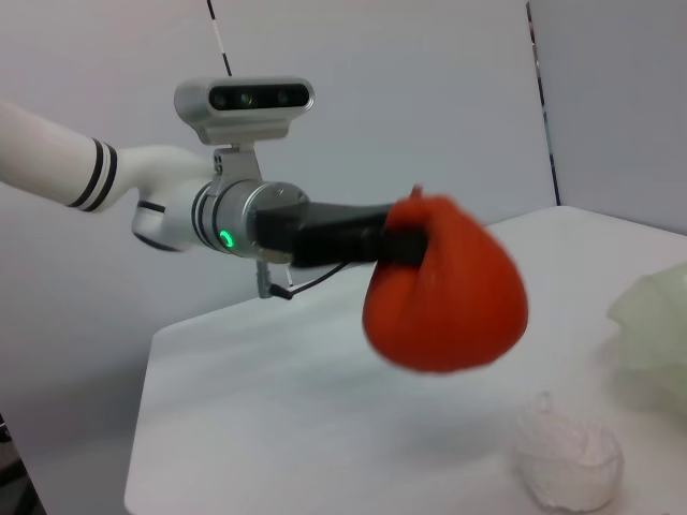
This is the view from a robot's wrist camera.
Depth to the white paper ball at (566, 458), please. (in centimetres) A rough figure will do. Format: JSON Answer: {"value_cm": 38}
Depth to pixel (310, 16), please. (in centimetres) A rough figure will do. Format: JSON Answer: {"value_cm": 81}
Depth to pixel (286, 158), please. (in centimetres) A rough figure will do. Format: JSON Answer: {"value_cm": 85}
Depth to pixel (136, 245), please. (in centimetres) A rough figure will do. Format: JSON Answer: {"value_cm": 83}
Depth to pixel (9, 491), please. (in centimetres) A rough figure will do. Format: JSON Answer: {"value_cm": 171}
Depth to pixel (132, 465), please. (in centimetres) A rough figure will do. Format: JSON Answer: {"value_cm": 53}
